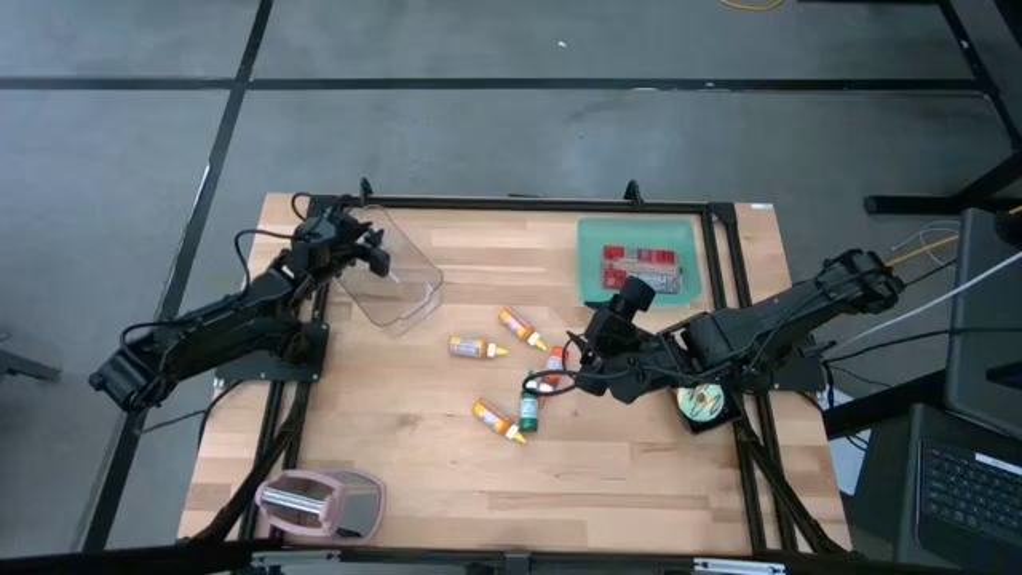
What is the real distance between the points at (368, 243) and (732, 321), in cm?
66.5
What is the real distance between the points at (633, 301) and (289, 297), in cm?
56.3
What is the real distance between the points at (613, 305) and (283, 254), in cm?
56.7
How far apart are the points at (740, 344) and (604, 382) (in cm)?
21.3
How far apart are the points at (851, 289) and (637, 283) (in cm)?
26.6
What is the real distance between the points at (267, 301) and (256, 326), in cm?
9.2
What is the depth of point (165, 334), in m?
0.715
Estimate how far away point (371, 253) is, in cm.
96.0
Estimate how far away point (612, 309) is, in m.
0.776
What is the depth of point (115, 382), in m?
0.693
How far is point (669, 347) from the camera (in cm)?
65.9
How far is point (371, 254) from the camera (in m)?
0.960
